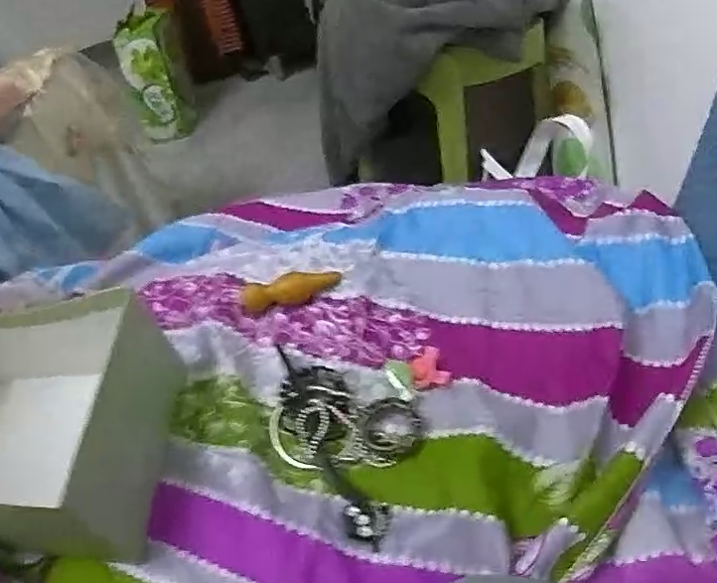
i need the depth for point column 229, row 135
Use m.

1.609 m.

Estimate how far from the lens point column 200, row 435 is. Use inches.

18.1 in.

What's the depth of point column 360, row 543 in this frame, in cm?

38.3 cm.

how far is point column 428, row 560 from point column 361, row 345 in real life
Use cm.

18.5 cm.

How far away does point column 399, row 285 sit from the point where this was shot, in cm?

52.5 cm.

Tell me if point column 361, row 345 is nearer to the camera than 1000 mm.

Yes.

